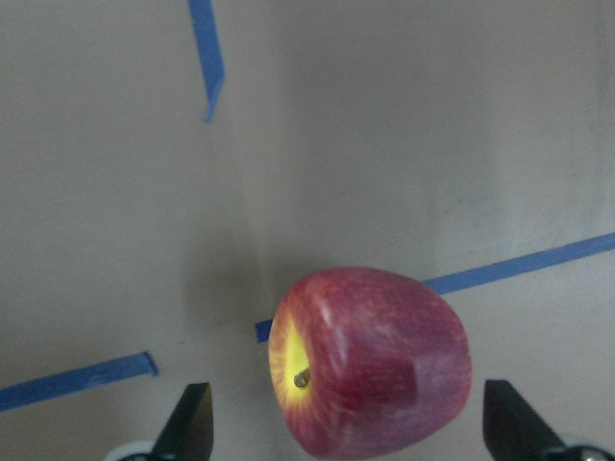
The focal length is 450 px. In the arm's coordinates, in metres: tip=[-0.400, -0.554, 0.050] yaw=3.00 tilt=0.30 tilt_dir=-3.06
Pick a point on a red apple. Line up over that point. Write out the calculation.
Red apple: pixel (370, 365)
Where the gripper would land: (344, 391)
Error right in the picture ≈ 0.007 m
Error up in the picture ≈ 0.011 m
Picture right, in the arm's axes = (cos(yaw), sin(yaw)) = (cos(3.00), sin(3.00)) = (-0.990, 0.141)
Picture up, in the arm's axes = (-sin(yaw), cos(yaw)) = (-0.141, -0.990)
Move = error right · picture right + error up · picture up = 0.007 · (-0.990, 0.141) + 0.011 · (-0.141, -0.990) = (-0.008, -0.010) m
Goal = tip + move = (-0.400, -0.554) + (-0.008, -0.010) = (-0.408, -0.564) m
Length of the move = √((-0.008)² + (-0.010)²) = 0.013 m
Lined up before the move (within 0.02 m)? 0.013 < 0.02, so yes
